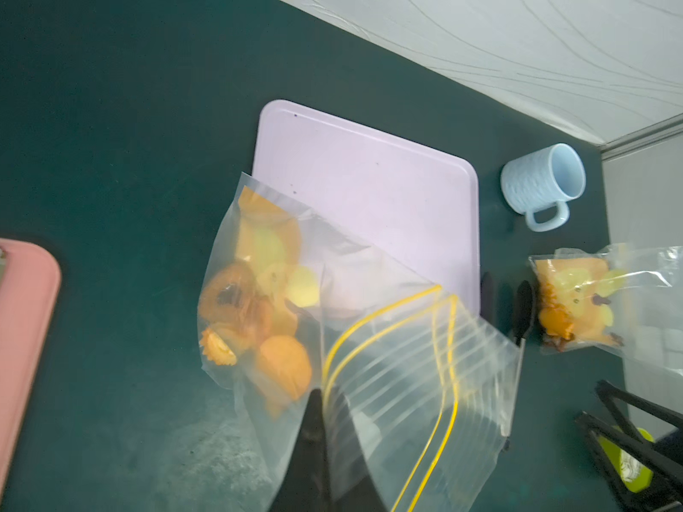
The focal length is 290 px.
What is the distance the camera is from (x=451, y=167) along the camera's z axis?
0.511 metres

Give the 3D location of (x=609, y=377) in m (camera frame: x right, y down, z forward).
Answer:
(0.521, 0.222, 0.605)

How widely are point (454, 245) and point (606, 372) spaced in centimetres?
41.7

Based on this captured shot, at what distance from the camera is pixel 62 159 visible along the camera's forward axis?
0.945 feet

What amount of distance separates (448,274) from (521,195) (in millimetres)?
205

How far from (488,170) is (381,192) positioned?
24.4 cm

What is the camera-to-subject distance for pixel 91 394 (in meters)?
0.277

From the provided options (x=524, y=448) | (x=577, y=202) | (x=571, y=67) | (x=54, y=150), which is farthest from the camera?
(x=577, y=202)

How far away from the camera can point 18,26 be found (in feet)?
0.934

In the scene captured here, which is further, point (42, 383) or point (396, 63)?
point (396, 63)

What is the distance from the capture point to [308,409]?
0.084 meters

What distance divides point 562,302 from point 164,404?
24.49 inches

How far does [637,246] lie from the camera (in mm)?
685

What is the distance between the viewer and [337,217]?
0.409 m

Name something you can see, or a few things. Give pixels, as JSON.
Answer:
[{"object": "clear bag", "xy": [366, 363]}, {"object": "cookies", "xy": [255, 306]}]

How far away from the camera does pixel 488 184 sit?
1.790ft

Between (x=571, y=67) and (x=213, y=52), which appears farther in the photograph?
(x=571, y=67)

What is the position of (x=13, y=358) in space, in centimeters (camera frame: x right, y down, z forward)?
(-30.7, 8.9, 25.1)
